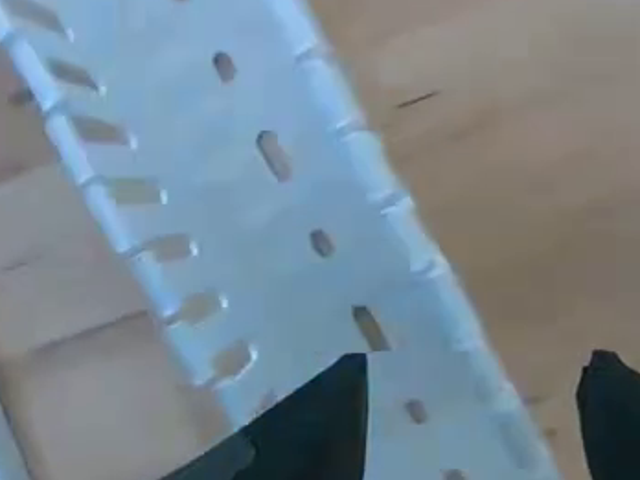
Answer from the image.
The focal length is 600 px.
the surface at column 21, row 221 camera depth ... 17.6 centimeters
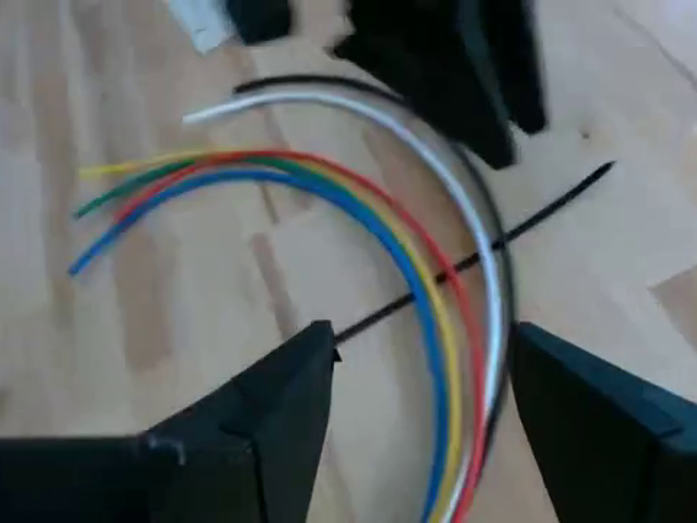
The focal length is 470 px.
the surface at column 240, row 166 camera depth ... 31.2 centimeters
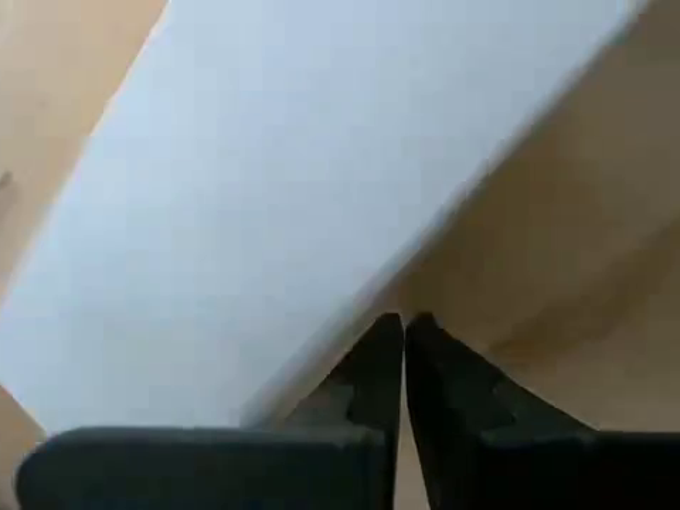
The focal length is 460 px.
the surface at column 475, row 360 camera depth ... 8.0 centimeters
